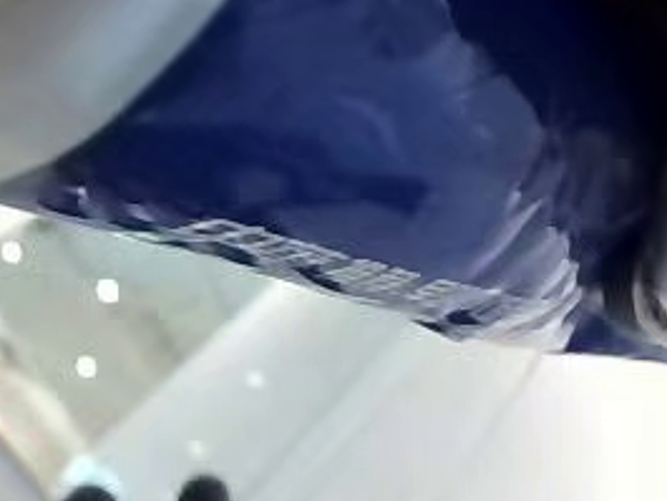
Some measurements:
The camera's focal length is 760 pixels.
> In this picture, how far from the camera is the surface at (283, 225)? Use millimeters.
~61 millimeters
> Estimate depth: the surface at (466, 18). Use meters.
~0.056 meters
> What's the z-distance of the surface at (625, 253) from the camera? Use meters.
~0.080 meters
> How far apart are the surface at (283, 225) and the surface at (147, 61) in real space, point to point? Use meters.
~0.017 meters
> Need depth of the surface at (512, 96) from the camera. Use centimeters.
~6.2 centimeters
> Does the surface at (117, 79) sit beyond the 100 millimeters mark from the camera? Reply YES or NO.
NO
